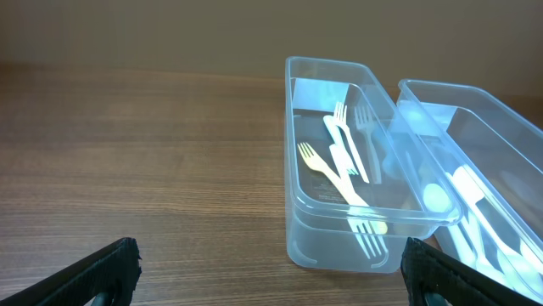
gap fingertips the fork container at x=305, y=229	13.2 cm
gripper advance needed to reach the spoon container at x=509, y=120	26.5 cm
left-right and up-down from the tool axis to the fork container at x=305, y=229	right by 2.8 cm / down by 8.0 cm
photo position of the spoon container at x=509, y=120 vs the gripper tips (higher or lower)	higher
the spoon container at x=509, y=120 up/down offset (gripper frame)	down by 4.3 cm
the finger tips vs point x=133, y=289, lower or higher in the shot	higher
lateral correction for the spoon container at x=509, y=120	right
